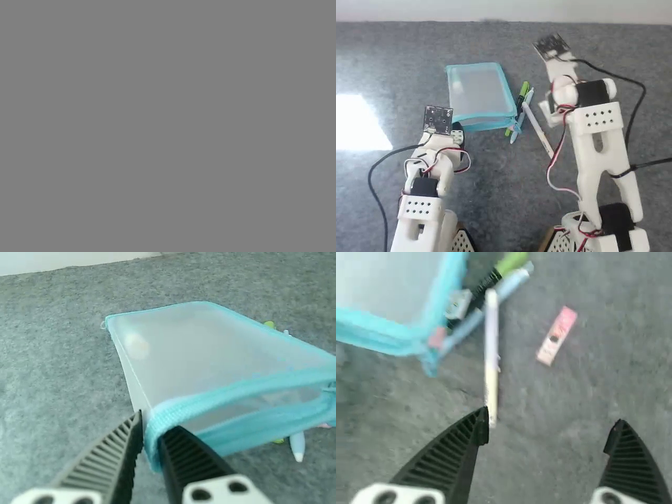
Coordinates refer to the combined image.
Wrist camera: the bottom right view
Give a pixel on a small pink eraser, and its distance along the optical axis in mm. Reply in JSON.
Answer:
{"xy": [557, 336], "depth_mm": 244}

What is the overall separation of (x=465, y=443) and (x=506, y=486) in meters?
0.188

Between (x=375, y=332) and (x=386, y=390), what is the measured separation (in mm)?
114

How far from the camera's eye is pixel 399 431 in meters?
0.254

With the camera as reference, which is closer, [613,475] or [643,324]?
[613,475]

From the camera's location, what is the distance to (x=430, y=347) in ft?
0.626

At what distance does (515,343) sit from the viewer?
0.255m

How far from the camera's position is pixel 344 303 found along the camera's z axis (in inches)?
9.48

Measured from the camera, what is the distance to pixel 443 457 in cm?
9.1

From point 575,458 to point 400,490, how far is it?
22.9 cm

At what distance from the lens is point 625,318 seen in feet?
0.853

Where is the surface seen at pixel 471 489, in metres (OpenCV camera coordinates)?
(-0.041, 0.123, 0.263)

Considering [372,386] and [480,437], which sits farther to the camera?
[372,386]

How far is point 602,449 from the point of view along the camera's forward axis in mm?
268

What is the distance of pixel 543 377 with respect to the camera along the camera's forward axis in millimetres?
259

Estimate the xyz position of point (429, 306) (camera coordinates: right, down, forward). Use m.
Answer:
(-0.058, -0.053, 0.176)

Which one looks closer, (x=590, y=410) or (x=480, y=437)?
(x=480, y=437)

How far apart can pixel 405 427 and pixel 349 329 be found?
12.9cm
